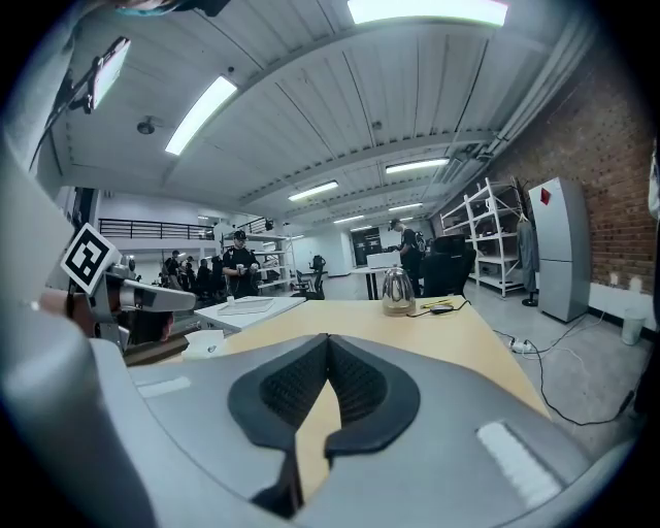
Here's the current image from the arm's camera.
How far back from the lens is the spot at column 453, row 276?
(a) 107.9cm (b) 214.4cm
a
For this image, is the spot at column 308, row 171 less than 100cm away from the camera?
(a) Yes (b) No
b
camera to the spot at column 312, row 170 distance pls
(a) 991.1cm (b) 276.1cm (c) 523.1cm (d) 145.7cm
b
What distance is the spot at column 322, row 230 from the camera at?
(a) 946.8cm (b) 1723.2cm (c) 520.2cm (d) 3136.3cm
c
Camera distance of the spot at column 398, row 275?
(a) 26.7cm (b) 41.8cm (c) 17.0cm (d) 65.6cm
d
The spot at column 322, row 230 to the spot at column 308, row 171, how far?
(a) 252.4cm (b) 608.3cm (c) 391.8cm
a
